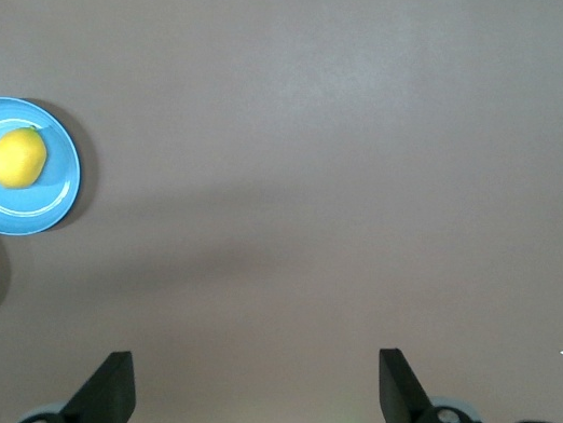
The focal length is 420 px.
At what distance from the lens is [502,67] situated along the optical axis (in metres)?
0.59

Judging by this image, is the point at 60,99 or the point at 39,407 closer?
the point at 60,99

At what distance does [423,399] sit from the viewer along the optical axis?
0.380 ft

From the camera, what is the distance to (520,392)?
0.70 meters

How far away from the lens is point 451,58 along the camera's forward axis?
59.0cm

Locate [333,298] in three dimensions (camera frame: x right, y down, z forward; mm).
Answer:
(83, 138, 665)

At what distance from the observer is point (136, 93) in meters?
0.60

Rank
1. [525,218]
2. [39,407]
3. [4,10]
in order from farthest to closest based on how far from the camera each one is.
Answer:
1. [39,407]
2. [525,218]
3. [4,10]

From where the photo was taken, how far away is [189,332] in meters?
0.68

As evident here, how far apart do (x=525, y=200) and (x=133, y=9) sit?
0.64 metres

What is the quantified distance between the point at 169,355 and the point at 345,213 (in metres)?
0.37

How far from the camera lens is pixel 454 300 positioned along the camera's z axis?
667 mm

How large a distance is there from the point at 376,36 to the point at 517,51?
0.673 feet

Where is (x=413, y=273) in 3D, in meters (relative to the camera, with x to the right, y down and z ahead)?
(0.208, 0.098, 0.657)

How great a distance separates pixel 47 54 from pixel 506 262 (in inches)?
29.68

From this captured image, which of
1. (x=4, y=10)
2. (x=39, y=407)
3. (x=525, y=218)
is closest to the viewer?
(x=4, y=10)

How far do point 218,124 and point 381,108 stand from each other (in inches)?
9.39

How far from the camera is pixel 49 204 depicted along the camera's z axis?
619 mm

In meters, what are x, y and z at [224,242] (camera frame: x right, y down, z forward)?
(-0.087, 0.047, 0.644)

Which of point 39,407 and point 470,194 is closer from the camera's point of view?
point 470,194

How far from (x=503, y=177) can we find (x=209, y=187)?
444 millimetres

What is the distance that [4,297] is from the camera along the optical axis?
2.164 ft

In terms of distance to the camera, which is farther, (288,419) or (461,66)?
(288,419)
